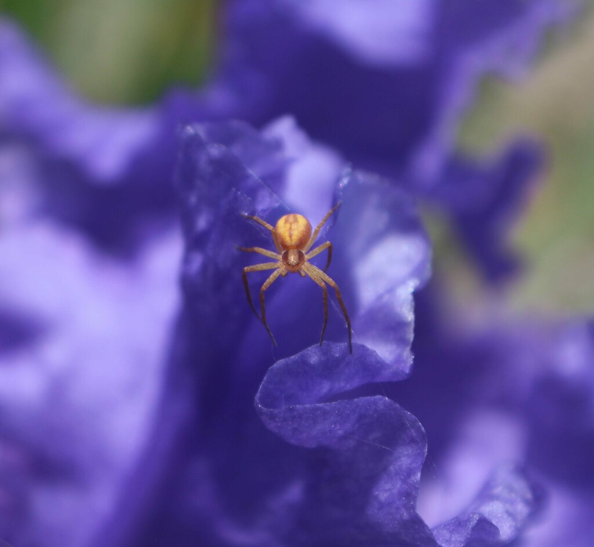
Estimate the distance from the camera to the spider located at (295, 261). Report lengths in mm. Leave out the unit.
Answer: 102
